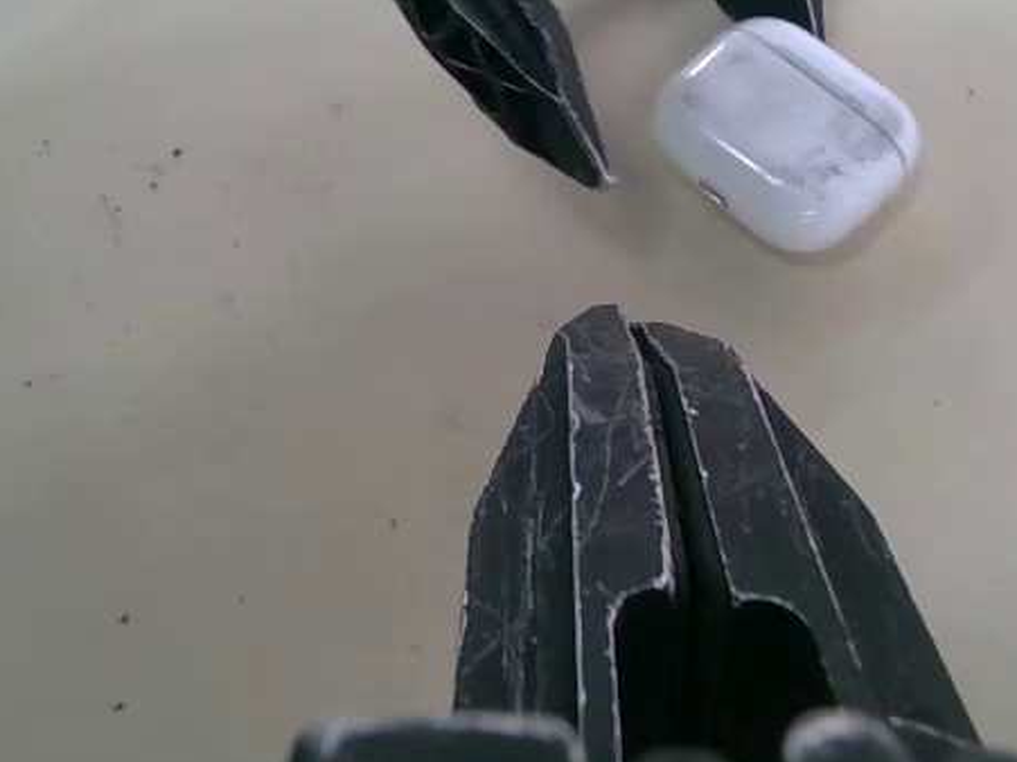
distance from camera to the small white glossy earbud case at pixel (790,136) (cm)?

The small white glossy earbud case at pixel (790,136) sits about 18.7 centimeters away.

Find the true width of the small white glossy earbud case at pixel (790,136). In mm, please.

My estimate is 51 millimeters.

